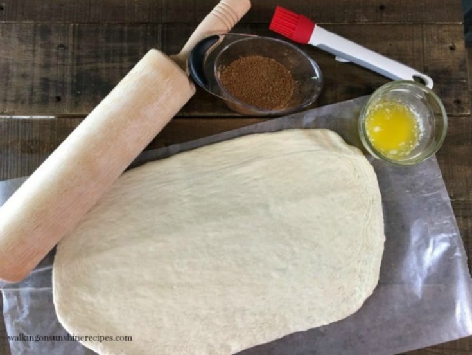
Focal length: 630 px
In terms of depth, which comes first from the camera: the surface at [18, 236] or the surface at [231, 49]?
The surface at [18, 236]
please estimate depth for the red silicone brush head at pixel [292, 25]
No need to be exact.
73 cm
Depth to the melted butter at pixel [392, 129], please. No need to be exact.
73 cm
How distant is the red silicone brush head at pixel [292, 25] from the melted butter at pixel [392, 129]? No need to be exact.
17 cm
